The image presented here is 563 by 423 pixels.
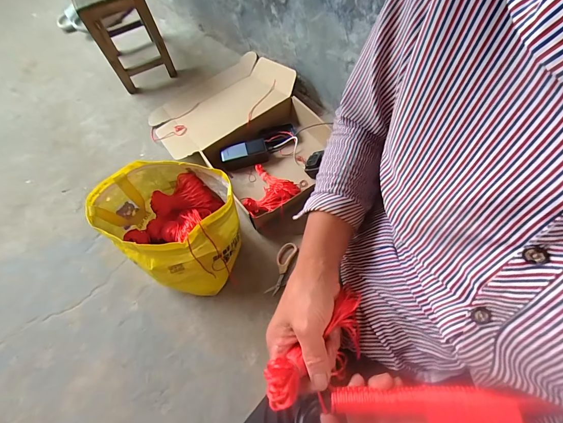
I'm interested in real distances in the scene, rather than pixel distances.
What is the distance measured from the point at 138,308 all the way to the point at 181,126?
0.54 m

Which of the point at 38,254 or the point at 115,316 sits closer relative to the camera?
the point at 115,316

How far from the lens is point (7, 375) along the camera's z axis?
712 mm

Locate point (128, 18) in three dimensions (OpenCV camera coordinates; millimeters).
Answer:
(-565, -712, 1160)

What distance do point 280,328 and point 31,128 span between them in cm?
125.1

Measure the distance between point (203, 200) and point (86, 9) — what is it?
69.0 centimetres

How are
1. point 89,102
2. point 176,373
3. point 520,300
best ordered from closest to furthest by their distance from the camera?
point 520,300 < point 176,373 < point 89,102

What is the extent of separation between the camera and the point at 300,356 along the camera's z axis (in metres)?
0.32

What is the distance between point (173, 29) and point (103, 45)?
14.16 inches

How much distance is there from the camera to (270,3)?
798 mm

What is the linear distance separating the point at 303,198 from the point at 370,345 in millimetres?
471

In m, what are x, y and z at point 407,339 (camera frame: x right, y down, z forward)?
(0.138, 0.140, 0.345)

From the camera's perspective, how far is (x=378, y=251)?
375mm

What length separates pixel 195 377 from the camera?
0.68 m

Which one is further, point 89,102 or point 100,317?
point 89,102

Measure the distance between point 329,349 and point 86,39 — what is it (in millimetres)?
1510

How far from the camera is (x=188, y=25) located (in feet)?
3.82

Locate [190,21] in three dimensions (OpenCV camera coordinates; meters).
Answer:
(-0.332, -0.690, 1.142)

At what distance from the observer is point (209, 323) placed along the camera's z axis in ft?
2.37

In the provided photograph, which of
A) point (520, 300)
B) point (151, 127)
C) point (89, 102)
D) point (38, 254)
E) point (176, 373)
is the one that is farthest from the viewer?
point (89, 102)

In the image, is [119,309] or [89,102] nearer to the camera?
[119,309]

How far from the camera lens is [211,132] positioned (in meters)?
0.93

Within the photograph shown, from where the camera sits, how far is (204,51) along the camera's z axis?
1.06 metres
